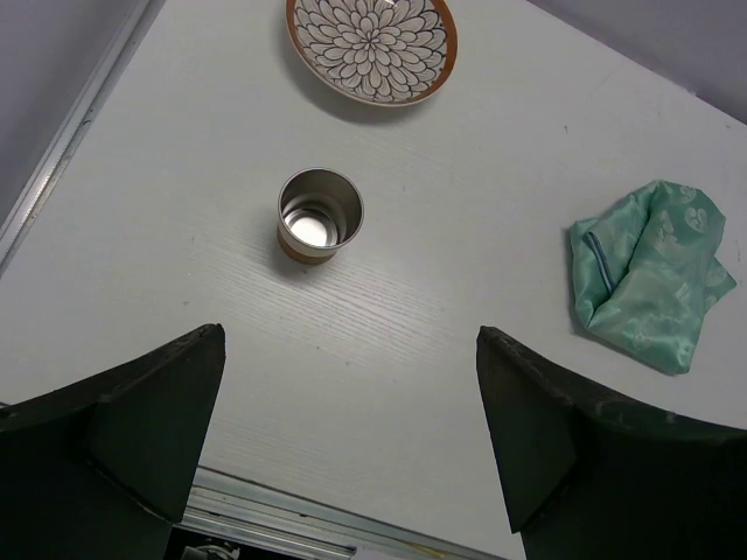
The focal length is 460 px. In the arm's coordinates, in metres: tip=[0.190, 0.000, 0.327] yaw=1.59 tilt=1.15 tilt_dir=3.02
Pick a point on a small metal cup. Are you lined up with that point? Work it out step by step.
Small metal cup: at (320, 204)
Going straight down, the gripper lands at: (264, 377)
Offset right in the picture ≈ 0.046 m
Offset up in the picture ≈ 0.178 m
Picture right, in the arm's axes = (cos(yaw), sin(yaw)) = (cos(1.59), sin(1.59)) = (-0.019, 1.000)
Picture up, in the arm's axes = (-sin(yaw), cos(yaw)) = (-1.000, -0.019)
Move = offset right · picture right + offset up · picture up = 0.046 · (-0.019, 1.000) + 0.178 · (-1.000, -0.019) = (-0.179, 0.043) m
New position = tip + move = (0.190, 0.000) + (-0.179, 0.043) = (0.011, 0.043) m
Length of the move = √((-0.179)² + 0.043²) = 0.184 m
Lined up (within 0.02 m)? 0.184 ≥ 0.02, so no
